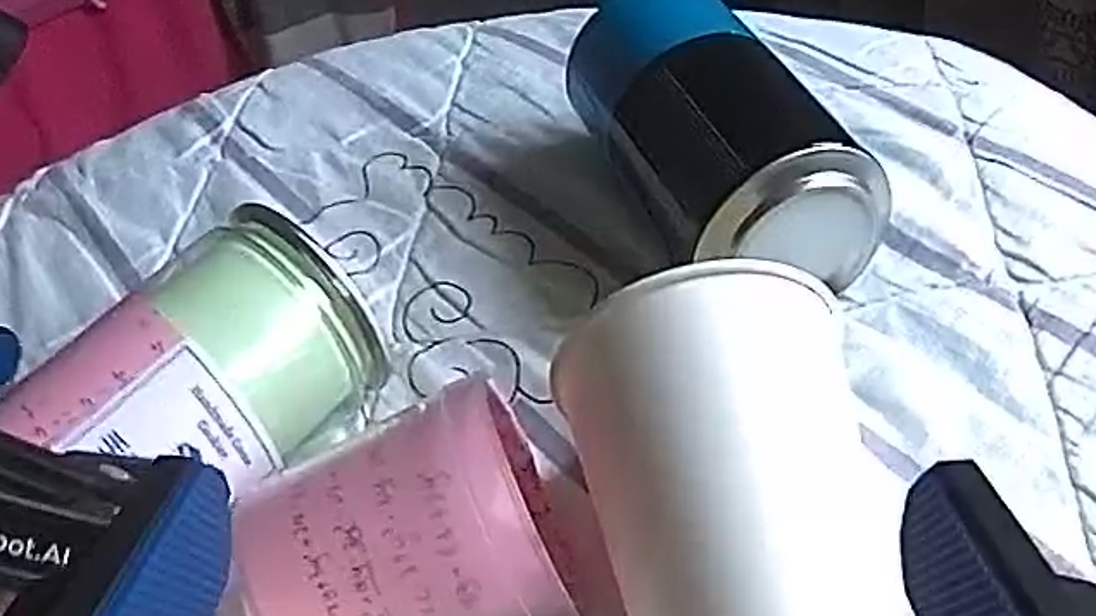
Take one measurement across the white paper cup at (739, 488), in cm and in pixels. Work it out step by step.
Real span ≈ 5.7 cm
Endpoints: (601, 525), (867, 456)
Span in the image = √((867 - 601)² + (525 - 456)²) = 275 px
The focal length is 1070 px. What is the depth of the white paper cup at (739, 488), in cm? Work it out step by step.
Distance from the camera = focal length · real span / span in the image = 1070 · 5.7 / 275 = 22.2 cm
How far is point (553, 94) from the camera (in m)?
0.42
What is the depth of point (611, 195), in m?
0.37
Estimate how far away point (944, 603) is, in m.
0.10
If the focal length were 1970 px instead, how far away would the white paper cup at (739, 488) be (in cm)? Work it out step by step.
Distance from the camera = focal length · real span / span in the image = 1970 · 5.7 / 275 = 40.8 cm
